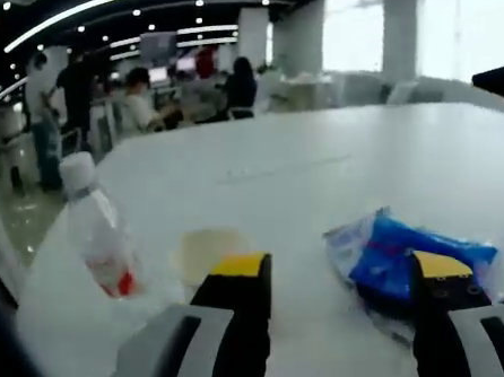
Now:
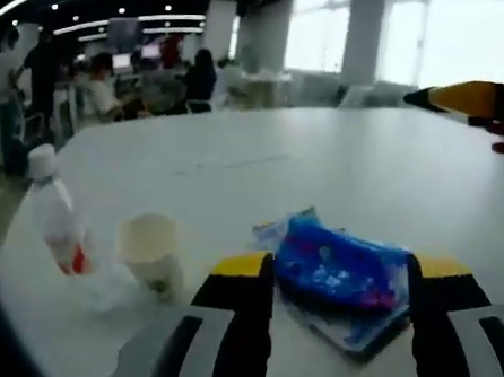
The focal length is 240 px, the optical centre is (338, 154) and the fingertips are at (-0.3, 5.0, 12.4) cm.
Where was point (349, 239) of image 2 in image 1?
[434, 238]
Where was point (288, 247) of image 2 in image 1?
[373, 252]
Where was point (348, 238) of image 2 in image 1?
[433, 236]
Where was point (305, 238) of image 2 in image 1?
[390, 241]
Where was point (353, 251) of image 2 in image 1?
[439, 250]
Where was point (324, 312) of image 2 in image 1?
[409, 317]
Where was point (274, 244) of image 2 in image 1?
[357, 249]
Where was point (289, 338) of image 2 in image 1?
[366, 345]
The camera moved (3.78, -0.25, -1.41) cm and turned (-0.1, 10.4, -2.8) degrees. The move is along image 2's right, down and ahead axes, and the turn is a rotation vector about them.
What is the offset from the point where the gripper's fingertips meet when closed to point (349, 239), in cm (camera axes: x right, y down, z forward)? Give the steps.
In image 1: (434, 238)
Lens distortion: too large to triangulate
Depth by eye ~ 23.7 cm
Right of the camera ~ 1.2 cm
Down from the camera ~ 8.8 cm
Offset = (right, down, depth) - fingertips = (1.2, 8.8, 23.7) - (-0.3, 5.0, 12.4) = (1.5, 3.8, 11.3) cm
Between the fingers? no
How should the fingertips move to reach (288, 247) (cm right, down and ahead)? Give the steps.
In image 1: (373, 252)
Lens distortion: too large to triangulate
Depth by eye ~ 23.1 cm
Right of the camera ~ -5.1 cm
Down from the camera ~ 9.6 cm
Offset = (right, down, depth) - fingertips = (-5.1, 9.6, 23.1) - (-0.3, 5.0, 12.4) = (-4.8, 4.6, 10.7) cm
Between the fingers? no
